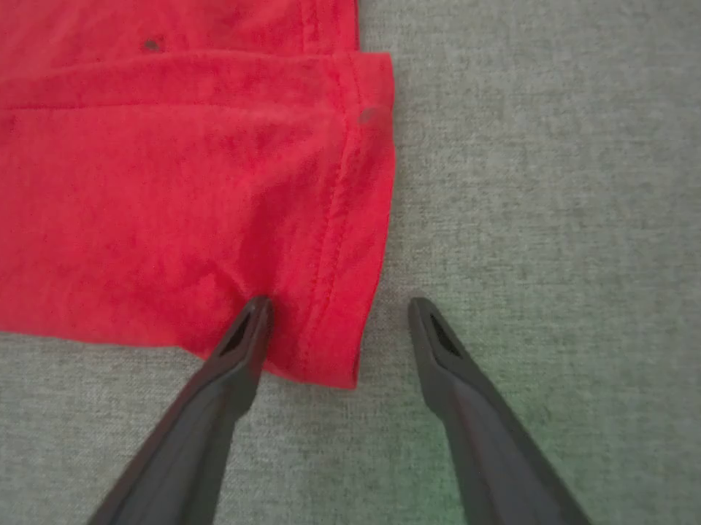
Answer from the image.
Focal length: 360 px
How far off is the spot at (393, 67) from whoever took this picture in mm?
118 mm.
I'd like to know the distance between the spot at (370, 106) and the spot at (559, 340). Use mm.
85 mm.
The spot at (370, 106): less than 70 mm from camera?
No.
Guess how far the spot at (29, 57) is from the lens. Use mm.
122 mm.
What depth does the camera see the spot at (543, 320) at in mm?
101 mm.
